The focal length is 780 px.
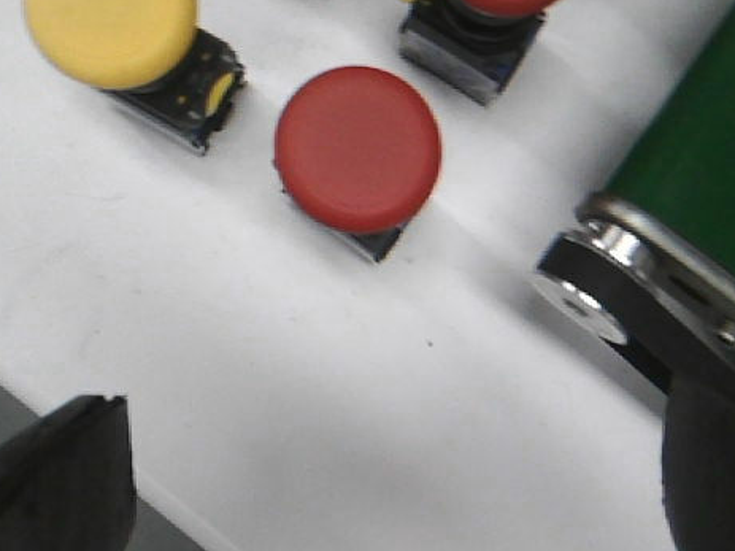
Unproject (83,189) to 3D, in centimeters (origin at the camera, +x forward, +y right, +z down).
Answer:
(24.8, -8.9, -2.7)

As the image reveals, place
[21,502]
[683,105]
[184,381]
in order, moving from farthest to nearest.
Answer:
[184,381], [683,105], [21,502]

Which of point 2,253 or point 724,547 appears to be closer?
point 724,547

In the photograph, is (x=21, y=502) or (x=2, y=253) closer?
(x=21, y=502)

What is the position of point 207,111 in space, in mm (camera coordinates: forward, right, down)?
(212, -43, -44)

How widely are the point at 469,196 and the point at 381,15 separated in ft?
0.216

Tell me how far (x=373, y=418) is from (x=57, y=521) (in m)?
0.167

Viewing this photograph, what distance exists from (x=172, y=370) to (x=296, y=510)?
0.189ft

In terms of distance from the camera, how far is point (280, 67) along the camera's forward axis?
0.252 metres

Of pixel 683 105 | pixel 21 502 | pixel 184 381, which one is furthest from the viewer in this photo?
pixel 184 381

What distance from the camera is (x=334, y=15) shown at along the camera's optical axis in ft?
0.831

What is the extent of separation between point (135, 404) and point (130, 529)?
0.148 m

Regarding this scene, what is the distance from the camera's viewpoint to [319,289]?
0.811 ft

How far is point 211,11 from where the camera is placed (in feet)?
0.829

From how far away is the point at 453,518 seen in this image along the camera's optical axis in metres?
0.244

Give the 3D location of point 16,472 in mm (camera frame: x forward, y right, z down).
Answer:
(79, -34, 19)

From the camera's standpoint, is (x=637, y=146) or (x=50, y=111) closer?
(x=637, y=146)

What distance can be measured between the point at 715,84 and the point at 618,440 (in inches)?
4.60

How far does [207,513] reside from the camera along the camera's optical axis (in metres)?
0.242

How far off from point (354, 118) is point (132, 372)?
0.117m

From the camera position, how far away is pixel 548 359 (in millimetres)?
248

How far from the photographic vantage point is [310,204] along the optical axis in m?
0.177

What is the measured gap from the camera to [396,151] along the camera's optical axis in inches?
6.95
